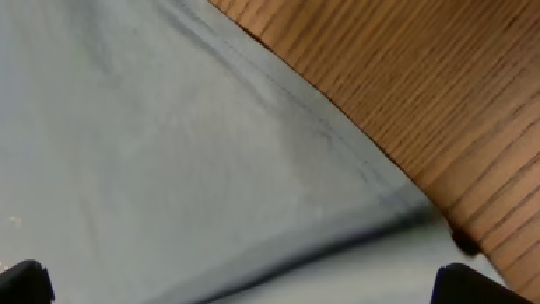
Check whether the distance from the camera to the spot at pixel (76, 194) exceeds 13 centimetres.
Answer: yep
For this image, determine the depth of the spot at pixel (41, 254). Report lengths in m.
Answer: 0.293 metres
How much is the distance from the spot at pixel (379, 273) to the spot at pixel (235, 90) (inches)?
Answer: 4.7 inches
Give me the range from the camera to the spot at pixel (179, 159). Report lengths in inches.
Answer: 9.3 inches
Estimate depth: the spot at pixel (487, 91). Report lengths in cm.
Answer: 19.0 centimetres
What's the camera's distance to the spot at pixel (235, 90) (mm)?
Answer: 212 millimetres
